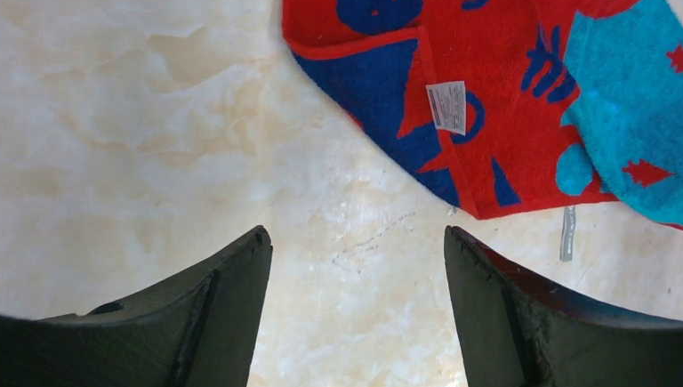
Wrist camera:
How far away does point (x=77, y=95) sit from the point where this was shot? 0.193 m
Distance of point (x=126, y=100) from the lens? 0.201 m
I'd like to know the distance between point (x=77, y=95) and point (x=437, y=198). 0.225 m
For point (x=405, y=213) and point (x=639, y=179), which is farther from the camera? point (x=639, y=179)
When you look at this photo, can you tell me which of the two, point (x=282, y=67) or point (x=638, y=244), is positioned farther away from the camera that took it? point (x=638, y=244)
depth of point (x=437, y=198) 0.279 m
